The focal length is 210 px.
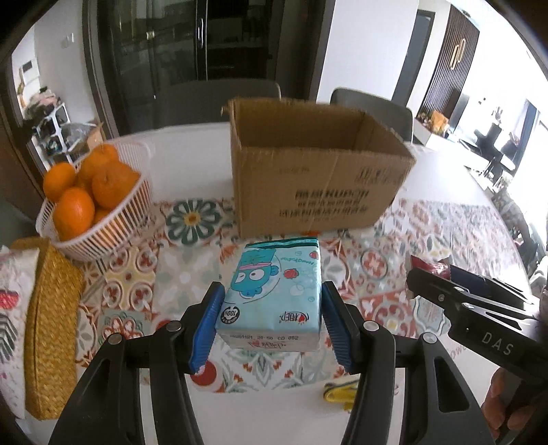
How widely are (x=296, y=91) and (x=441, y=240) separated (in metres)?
1.470

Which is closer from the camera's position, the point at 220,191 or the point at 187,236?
the point at 187,236

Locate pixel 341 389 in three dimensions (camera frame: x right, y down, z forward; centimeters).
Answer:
(7.7, 17.2, 17.5)

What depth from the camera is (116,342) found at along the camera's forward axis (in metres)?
0.057

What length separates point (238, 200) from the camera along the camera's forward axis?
9.27 inches

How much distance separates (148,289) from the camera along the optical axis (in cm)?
24.5

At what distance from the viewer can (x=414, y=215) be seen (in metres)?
0.372

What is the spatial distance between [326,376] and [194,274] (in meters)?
0.216

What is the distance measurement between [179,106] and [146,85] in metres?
1.043

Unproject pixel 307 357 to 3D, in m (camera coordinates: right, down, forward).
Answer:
(0.043, 0.149, 0.217)

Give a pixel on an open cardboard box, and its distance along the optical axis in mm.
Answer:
(307, 185), 232 mm

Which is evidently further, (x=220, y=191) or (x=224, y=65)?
(x=224, y=65)

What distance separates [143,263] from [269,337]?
0.842 ft

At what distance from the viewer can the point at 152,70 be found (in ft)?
2.999

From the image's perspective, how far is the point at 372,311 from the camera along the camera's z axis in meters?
0.255

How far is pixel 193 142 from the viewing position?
0.448 metres

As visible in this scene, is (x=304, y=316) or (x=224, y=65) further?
(x=224, y=65)

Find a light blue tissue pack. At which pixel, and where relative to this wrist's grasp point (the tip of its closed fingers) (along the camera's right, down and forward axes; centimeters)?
(274, 294), offset (0.1, -0.5, -3.0)

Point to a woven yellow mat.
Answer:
(51, 329)

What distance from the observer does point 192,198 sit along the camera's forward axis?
344 millimetres
